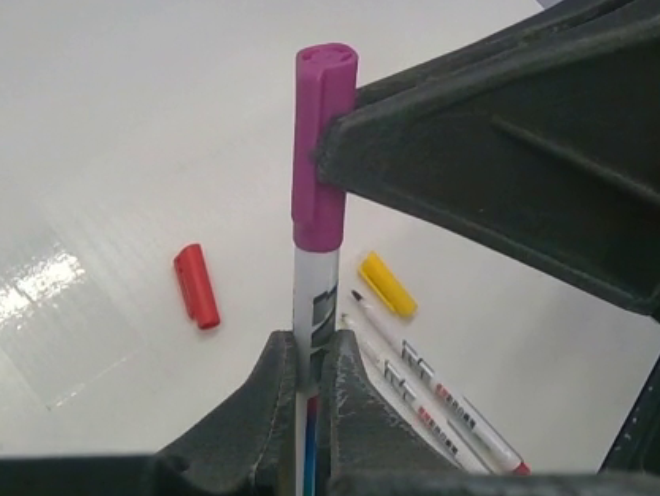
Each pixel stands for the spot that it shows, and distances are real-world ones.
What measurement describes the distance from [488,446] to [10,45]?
33.3cm

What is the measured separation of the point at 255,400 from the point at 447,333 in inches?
10.58

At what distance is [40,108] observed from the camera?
31.7cm

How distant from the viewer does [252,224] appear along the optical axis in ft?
1.106

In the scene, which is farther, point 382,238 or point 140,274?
point 382,238

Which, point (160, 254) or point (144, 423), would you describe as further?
point (160, 254)

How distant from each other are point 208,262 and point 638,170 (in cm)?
22.8

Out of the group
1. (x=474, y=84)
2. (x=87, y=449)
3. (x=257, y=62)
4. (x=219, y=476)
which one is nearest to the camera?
(x=219, y=476)

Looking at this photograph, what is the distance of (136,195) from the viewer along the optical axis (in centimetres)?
31.6

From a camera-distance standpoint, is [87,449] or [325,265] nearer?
[325,265]

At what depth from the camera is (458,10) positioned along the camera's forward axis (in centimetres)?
52.8

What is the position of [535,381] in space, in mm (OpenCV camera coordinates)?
(124, 80, 368)

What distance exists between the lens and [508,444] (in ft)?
1.108

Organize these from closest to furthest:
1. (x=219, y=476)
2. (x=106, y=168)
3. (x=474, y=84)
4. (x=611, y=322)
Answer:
1. (x=219, y=476)
2. (x=474, y=84)
3. (x=106, y=168)
4. (x=611, y=322)

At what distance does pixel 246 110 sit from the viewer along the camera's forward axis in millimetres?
374

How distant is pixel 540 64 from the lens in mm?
116

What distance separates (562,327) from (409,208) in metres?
0.311

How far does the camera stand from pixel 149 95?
349 mm

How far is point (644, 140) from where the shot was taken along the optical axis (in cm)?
12.6

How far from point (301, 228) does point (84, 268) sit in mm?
192

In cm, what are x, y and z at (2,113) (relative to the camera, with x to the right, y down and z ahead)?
(-16.2, -6.7, 30.7)

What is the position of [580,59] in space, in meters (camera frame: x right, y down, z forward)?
(0.048, -0.036, 0.115)

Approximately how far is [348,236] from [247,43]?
148 millimetres
